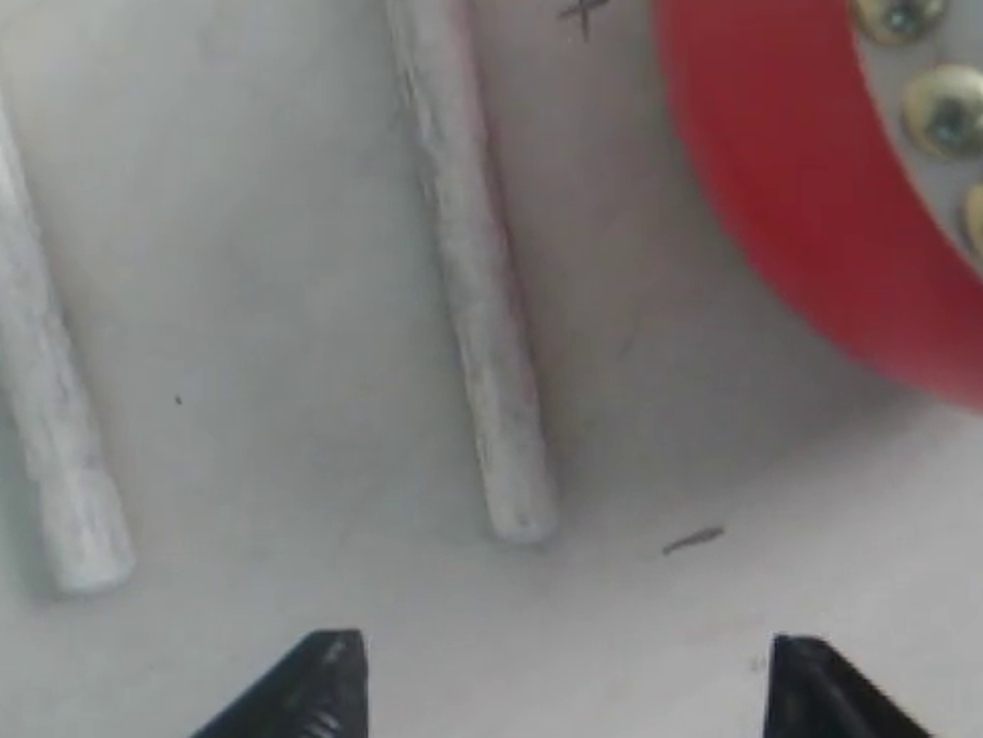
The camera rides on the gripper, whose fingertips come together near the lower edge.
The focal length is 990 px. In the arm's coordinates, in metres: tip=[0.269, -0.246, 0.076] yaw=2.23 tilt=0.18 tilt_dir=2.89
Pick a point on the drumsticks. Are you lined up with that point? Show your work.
Drumsticks: pixel (482, 284)
Spot straight below the gripper: (515, 494)
Offset right in the picture ~ -0.006 m
Offset up in the picture ~ 0.043 m
Picture right, in the arm's axes = (cos(yaw), sin(yaw)) = (cos(2.23), sin(2.23)) = (-0.612, 0.790)
Picture up, in the arm's axes = (-sin(yaw), cos(yaw)) = (-0.790, -0.612)
Move = offset right * picture right + offset up * picture up = -0.006 * (-0.612, 0.790) + 0.043 * (-0.790, -0.612) = (-0.030, -0.031) m
New position = tip + move = (0.269, -0.246) + (-0.030, -0.031) = (0.239, -0.277) m
Length of the move = sqrt((-0.030)**2 + (-0.031)**2) = 0.043 m
Lined up (within 0.02 m)? 0.043 >= 0.02, so no
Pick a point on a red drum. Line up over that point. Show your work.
Red drum: pixel (797, 223)
Spot straight below the gripper: (515, 494)
Offset right in the picture ~ 0.032 m
Offset up in the picture ~ 0.056 m
Picture right, in the arm's axes = (cos(yaw), sin(yaw)) = (cos(2.23), sin(2.23)) = (-0.612, 0.790)
Picture up, in the arm's axes = (-sin(yaw), cos(yaw)) = (-0.790, -0.612)
Move = offset right * picture right + offset up * picture up = 0.032 * (-0.612, 0.790) + 0.056 * (-0.790, -0.612) = (-0.064, -0.009) m
New position = tip + move = (0.269, -0.246) + (-0.064, -0.009) = (0.205, -0.255) m
Length of the move = sqrt((-0.064)**2 + (-0.009)**2) = 0.065 m
Already lined up (within 0.02 m)? 0.065 >= 0.02, so no
